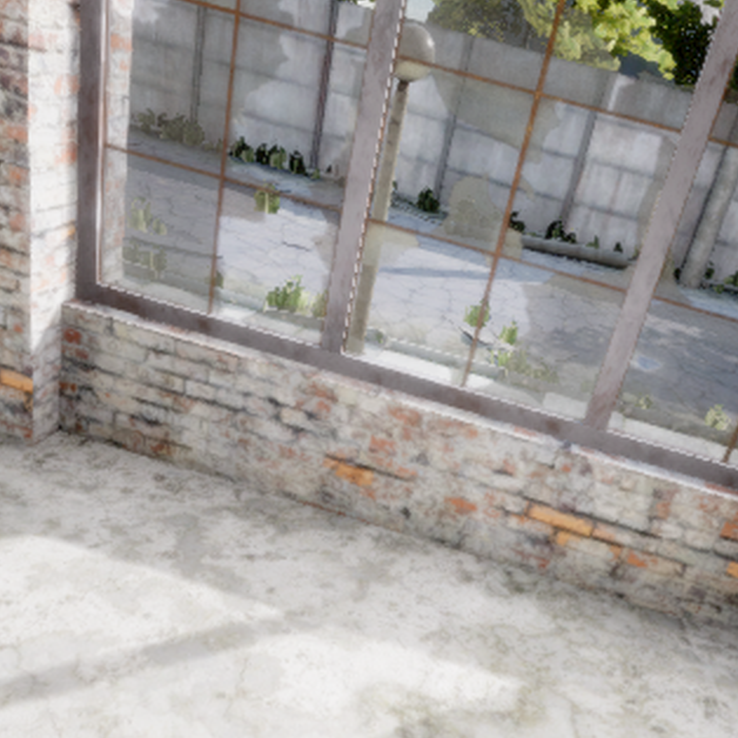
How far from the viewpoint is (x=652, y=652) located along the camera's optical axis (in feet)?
10.5

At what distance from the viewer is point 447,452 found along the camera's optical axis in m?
3.53

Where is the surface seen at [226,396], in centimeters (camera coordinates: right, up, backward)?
(-66, -14, -378)

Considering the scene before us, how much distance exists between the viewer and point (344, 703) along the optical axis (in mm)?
2740

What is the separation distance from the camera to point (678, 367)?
10.7m

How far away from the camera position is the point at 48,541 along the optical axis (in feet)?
11.0

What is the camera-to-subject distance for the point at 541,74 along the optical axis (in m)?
16.3

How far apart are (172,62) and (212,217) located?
7.44 metres

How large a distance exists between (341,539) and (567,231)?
15.0m

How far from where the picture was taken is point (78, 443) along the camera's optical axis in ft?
13.3

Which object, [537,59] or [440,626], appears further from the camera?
[537,59]

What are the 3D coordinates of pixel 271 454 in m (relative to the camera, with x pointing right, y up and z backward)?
(-0.46, -0.44, -3.82)

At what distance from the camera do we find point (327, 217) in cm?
1481

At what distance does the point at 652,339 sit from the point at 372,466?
931 cm

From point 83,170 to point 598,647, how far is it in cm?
319

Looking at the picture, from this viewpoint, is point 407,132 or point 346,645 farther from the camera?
point 407,132

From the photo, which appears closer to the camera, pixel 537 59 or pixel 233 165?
pixel 537 59

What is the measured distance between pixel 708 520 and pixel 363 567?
162 cm

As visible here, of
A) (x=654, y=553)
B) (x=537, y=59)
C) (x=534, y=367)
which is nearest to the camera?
(x=654, y=553)

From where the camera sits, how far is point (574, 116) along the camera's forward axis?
16.4m

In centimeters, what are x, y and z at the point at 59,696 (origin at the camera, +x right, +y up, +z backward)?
(-101, -111, -263)

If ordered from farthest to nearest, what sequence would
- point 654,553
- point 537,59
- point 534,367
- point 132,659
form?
point 537,59 > point 534,367 > point 654,553 > point 132,659

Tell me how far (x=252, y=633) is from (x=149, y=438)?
1364mm
